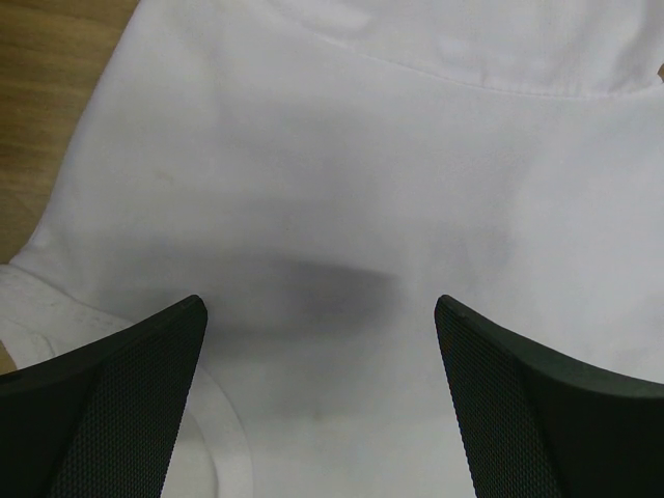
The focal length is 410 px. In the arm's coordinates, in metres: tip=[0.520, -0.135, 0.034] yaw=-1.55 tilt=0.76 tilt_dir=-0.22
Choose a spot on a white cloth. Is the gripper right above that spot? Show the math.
White cloth: at (322, 166)
Spot straight below the gripper: (311, 296)
Gap right in the image ≈ 0.004 m
Gap up in the image ≈ 0.051 m
Image right, in the arm's axes = (cos(yaw), sin(yaw)) = (cos(-1.55), sin(-1.55)) = (0.021, -1.000)
Image up, in the arm's axes = (-sin(yaw), cos(yaw)) = (1.000, 0.021)
Move = gap right * image right + gap up * image up = 0.004 * (0.021, -1.000) + 0.051 * (1.000, 0.021) = (0.051, -0.003) m
Target = tip + move = (0.520, -0.135) + (0.051, -0.003) = (0.571, -0.138) m
Distance to move = sqrt(0.051^2 + (-0.003)^2) = 0.051 m
Lined up (within 0.02 m)? 0.051 >= 0.02, so no
